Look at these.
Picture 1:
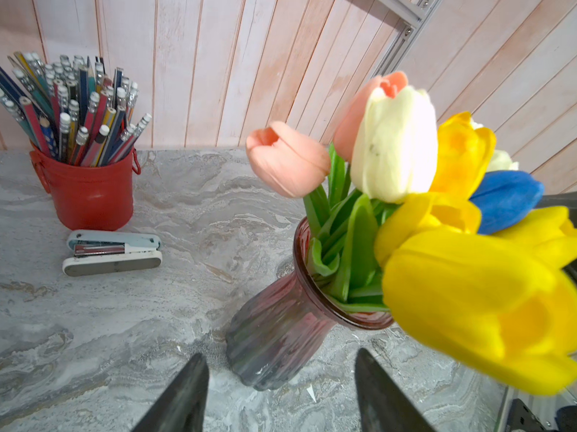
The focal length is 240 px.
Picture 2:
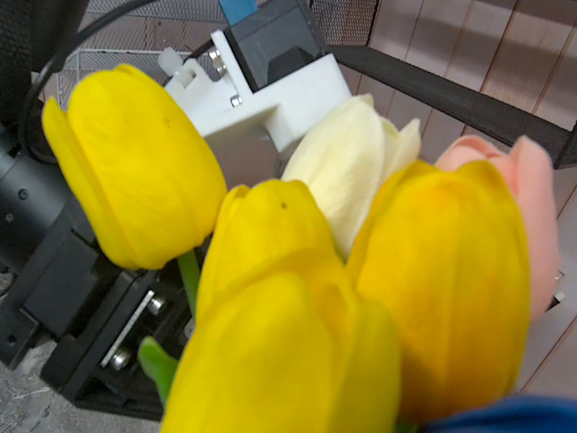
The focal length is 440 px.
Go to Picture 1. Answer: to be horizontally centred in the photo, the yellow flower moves left.
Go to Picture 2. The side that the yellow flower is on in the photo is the left.
